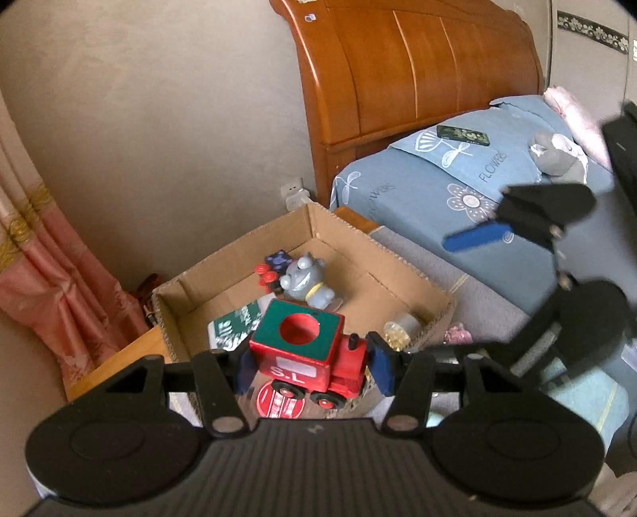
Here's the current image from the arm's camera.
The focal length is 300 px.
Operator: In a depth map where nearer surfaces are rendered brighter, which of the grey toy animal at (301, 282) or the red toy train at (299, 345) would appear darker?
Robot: The grey toy animal.
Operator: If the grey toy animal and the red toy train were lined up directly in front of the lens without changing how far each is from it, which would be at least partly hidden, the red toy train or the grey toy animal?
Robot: The grey toy animal.
